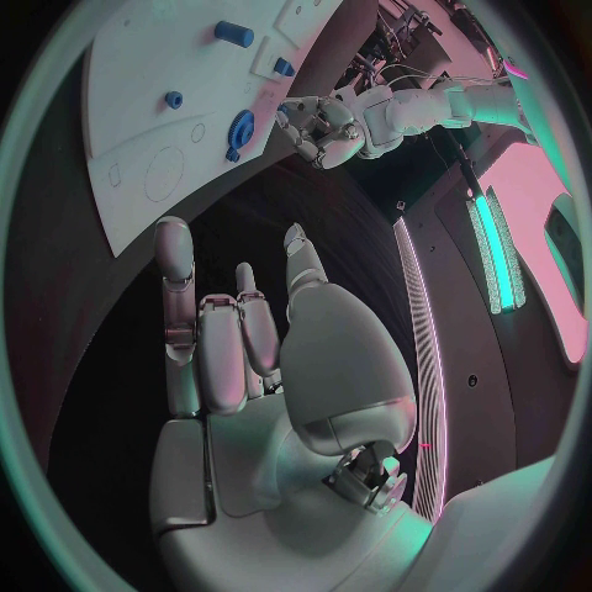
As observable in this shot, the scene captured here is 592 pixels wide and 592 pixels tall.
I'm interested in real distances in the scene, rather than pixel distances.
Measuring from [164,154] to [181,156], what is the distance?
31 millimetres

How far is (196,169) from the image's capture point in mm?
208

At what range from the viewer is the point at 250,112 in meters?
0.217

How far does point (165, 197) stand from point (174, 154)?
0.054 meters

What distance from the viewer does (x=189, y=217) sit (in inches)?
11.17

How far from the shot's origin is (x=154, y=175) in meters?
0.140

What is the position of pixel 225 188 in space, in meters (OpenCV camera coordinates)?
(-0.162, -0.210, 0.355)

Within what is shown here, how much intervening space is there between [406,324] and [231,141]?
207.6 cm

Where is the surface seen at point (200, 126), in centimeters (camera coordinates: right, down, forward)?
(-12.0, -17.9, 15.6)

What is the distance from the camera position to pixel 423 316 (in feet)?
5.702

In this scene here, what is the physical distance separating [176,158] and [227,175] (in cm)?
18.8

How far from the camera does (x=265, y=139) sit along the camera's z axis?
357 mm

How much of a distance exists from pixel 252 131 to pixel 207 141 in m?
0.097

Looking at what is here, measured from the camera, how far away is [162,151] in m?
0.128

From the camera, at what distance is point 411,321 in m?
1.807

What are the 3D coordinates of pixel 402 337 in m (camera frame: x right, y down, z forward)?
(1.151, 0.347, 1.478)

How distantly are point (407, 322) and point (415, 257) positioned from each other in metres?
1.123

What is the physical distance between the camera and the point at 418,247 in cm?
224.2
